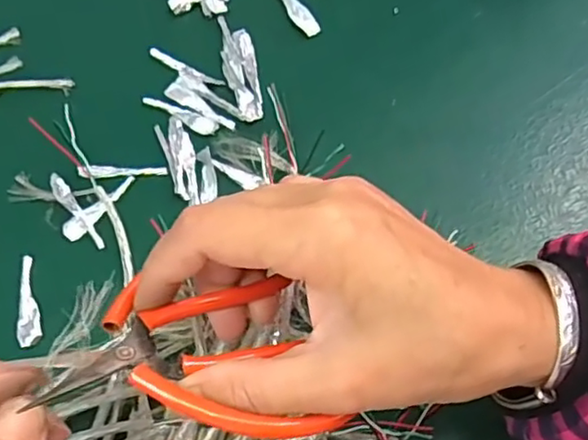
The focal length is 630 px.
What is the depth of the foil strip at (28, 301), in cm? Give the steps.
Edge pixels: (29, 255), (28, 348)
Actual span: about 4.7 cm
Span in the image = sqrt((29 - 28)^2 + (348 - 255)^2) = 93 px
Depth = focal length * actual span / span in the image = 630 * 4.7 / 93 = 31.8 cm
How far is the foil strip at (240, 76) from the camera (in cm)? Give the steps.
Edge pixels: (224, 18), (239, 119)
Actual span: about 5.6 cm
Span in the image = sqrt((239 - 224)^2 + (119 - 18)^2) = 102 px
Depth = focal length * actual span / span in the image = 630 * 5.6 / 102 = 34.6 cm
